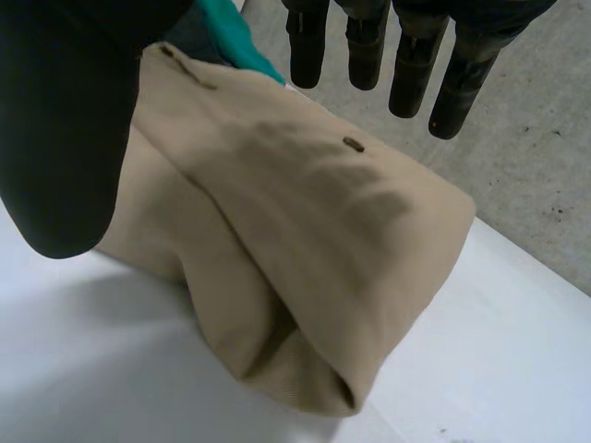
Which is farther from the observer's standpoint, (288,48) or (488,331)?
(288,48)

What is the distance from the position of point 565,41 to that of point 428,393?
0.593 m

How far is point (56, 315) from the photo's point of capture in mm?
111

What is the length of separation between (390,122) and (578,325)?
1.456ft

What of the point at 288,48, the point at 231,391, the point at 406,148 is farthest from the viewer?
the point at 288,48

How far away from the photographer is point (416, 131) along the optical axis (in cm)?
65.9

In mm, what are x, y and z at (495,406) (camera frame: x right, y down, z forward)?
(104, 96, 184)

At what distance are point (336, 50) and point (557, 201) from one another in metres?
0.484

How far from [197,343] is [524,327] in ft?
0.905

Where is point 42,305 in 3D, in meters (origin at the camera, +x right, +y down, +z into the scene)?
(-0.077, 0.027, 0.111)

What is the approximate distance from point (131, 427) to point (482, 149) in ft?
2.098

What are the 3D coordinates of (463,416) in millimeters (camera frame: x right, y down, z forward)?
(78, 91, 165)

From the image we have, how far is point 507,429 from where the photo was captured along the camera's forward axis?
0.173 meters

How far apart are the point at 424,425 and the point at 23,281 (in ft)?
0.521

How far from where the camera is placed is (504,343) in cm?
24.9

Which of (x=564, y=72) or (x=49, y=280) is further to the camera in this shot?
(x=564, y=72)

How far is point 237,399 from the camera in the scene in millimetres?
120

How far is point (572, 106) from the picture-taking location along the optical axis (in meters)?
0.524

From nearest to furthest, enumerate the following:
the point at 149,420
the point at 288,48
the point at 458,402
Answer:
1. the point at 149,420
2. the point at 458,402
3. the point at 288,48

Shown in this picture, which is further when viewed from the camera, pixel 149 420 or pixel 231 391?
pixel 231 391

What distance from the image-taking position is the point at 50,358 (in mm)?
100

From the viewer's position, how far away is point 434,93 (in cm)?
63.1

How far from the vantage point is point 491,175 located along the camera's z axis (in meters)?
0.594
